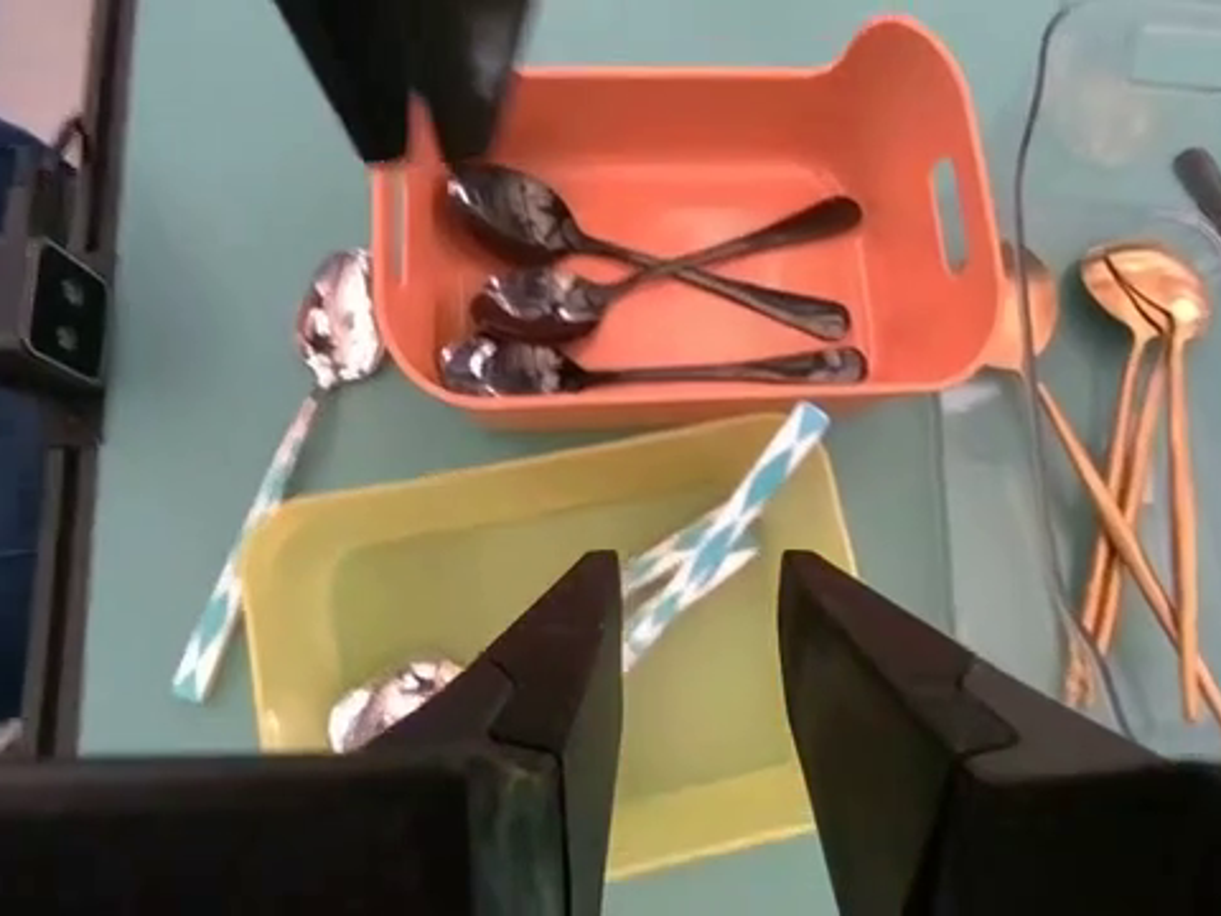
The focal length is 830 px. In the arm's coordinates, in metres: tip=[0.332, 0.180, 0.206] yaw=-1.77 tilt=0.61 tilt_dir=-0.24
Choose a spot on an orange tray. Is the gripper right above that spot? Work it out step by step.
Orange tray: at (680, 153)
Spot straight below the gripper: (631, 643)
Offset right in the image ≈ 0.020 m
Offset up in the image ≈ 0.202 m
Image right, in the arm's axes = (cos(yaw), sin(yaw)) = (cos(-1.77), sin(-1.77)) = (-0.198, -0.980)
Image up, in the arm's axes = (-sin(yaw), cos(yaw)) = (0.980, -0.198)
Move = offset right × image right + offset up × image up = 0.020 × (-0.198, -0.980) + 0.202 × (0.980, -0.198) = (0.194, -0.060) m
Target = tip + move = (0.332, 0.180) + (0.194, -0.060) = (0.526, 0.120) m
Distance to move = √(0.194² + (-0.060)²) = 0.203 m
Lined up (within 0.02 m)? 0.203 ≥ 0.02, so no
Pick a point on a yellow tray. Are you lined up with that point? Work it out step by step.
Yellow tray: at (337, 573)
Spot straight below the gripper: (631, 643)
Offset right in the image ≈ -0.108 m
Offset up in the image ≈ 0.024 m
Image right, in the arm's axes = (cos(yaw), sin(yaw)) = (cos(-1.77), sin(-1.77)) = (-0.198, -0.980)
Image up, in the arm's axes = (-sin(yaw), cos(yaw)) = (0.980, -0.198)
Move = offset right × image right + offset up × image up = -0.108 × (-0.198, -0.980) + 0.024 × (0.980, -0.198) = (0.045, 0.101) m
Target = tip + move = (0.332, 0.180) + (0.045, 0.101) = (0.377, 0.281) m
Distance to move = √(0.045² + 0.101²) = 0.111 m
Lined up (within 0.02 m)? 0.111 ≥ 0.02, so no
